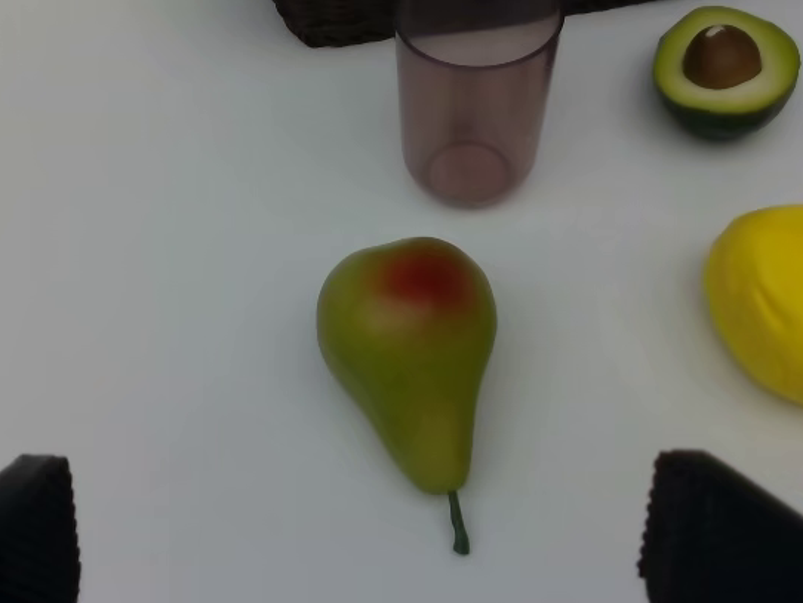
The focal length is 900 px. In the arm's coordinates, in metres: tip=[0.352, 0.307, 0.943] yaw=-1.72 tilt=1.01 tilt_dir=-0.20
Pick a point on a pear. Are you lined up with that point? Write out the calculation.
Pear: pixel (406, 354)
Spot straight below the gripper: below the picture
Offset right in the picture ≈ 0.035 m
Offset up in the picture ≈ 0.115 m
Picture right, in the arm's axes = (cos(yaw), sin(yaw)) = (cos(-1.72), sin(-1.72)) = (-0.149, -0.989)
Picture up, in the arm's axes = (-sin(yaw), cos(yaw)) = (0.989, -0.149)
Move = offset right × picture right + offset up × picture up = 0.035 × (-0.149, -0.989) + 0.115 × (0.989, -0.149) = (0.109, -0.052) m
New position = tip + move = (0.352, 0.307) + (0.109, -0.052) = (0.461, 0.255) m
Distance to move = √(0.109² + (-0.052)²) = 0.121 m
Lined up (within 0.02 m)? 0.121 ≥ 0.02, so no
